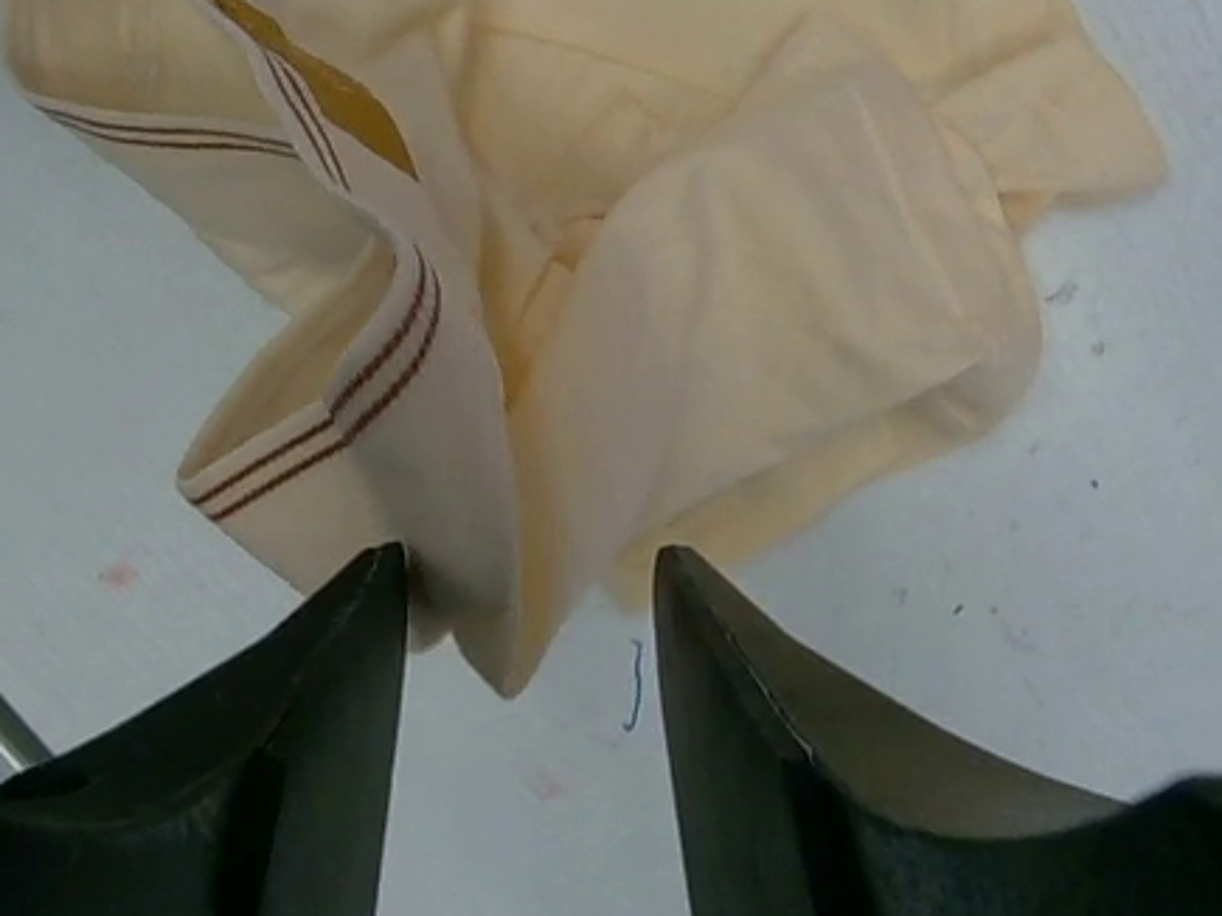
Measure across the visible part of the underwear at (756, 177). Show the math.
Real span ~ 21.8 cm
Endpoints: (136, 177), (1158, 177)
Apparent span = 1158 - 136 = 1022 px
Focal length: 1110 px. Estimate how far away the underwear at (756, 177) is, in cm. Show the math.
Depth = focal length * real span / apparent span = 1110 * 21.8 / 1022 = 23.7 cm
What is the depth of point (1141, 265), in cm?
23.9
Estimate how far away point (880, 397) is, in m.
0.23
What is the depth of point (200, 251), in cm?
25.4
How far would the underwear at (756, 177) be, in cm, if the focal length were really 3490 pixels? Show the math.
Depth = focal length * real span / apparent span = 3490 * 21.8 / 1022 = 74.4 cm
